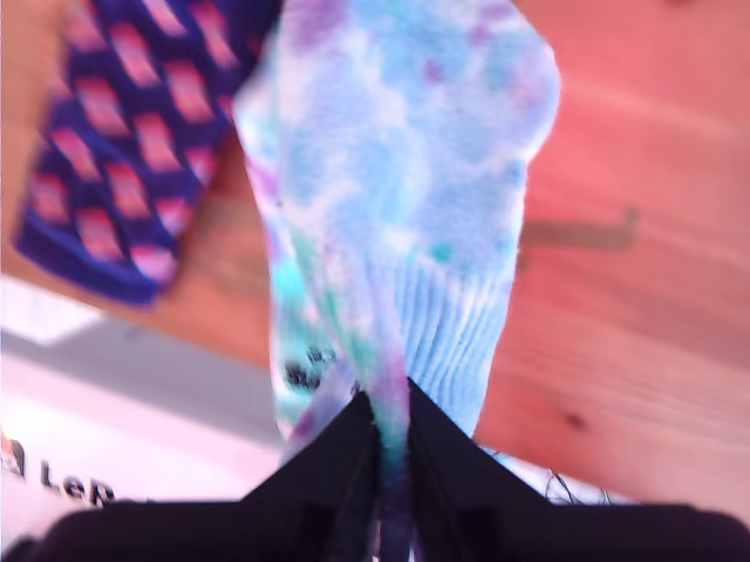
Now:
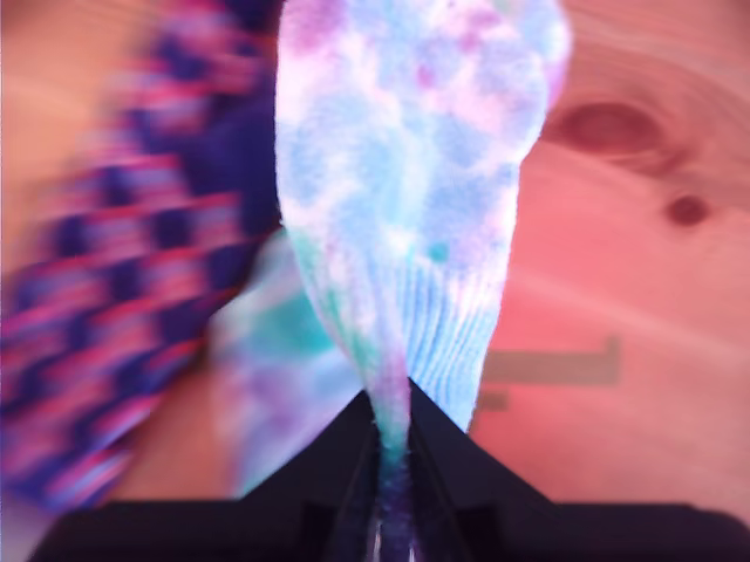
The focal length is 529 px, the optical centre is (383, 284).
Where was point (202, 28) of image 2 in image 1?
out of view
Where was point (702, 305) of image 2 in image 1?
[690, 60]
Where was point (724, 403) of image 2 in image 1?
[704, 157]
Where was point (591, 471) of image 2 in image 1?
[573, 227]
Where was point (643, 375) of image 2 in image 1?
[627, 135]
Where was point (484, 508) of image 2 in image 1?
on the gripper
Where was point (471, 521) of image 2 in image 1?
on the gripper
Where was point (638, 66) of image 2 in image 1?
out of view
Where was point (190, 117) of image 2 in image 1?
out of view
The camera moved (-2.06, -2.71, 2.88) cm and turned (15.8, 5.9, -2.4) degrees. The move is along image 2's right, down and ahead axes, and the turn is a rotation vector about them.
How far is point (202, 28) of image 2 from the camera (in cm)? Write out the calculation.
Match in image 1: out of view, so can't triangulate
Depth by eye ~ 18.5 cm
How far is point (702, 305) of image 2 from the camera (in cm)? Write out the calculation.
Match in image 1: (690, 60)
Lens distortion: small
With the camera's turn undone = (690, 60) rotated by (-15.8, -5.9, 2.4) degrees = (609, 235)
Parallax in x = 609 - 702 = -93 px
Pixels from centre = 609 - 383 = 226 px
Depth = (focal length * move right - pixels from centre * move ahead) / parallax = (529 * (-2.06) - 226 * 2.88) / (-93) = (-1089.74 - 650.88) / (-93) = -1740.62 / (-93) = 18.7 cm
